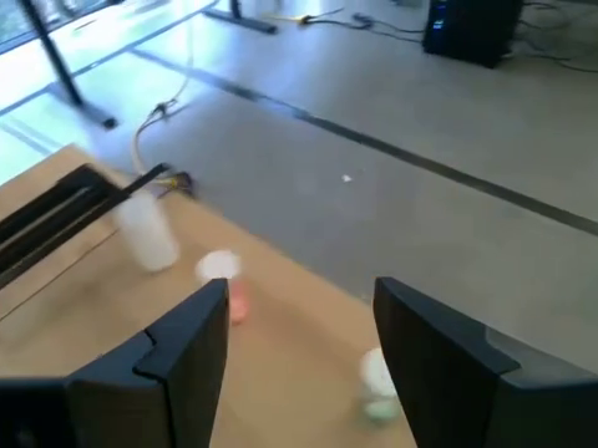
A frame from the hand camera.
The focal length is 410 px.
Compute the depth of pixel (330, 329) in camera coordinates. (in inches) About 11.5 inches.
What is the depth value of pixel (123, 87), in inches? Depth: 96.1 inches.
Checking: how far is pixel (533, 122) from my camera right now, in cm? Roughly 202.8 centimetres from the viewpoint.
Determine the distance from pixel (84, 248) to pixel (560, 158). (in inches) Roughly 80.3 inches in a straight line.
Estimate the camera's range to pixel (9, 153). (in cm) The camera is 206.0 centimetres from pixel (9, 153).
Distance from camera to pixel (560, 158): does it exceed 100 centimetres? Yes
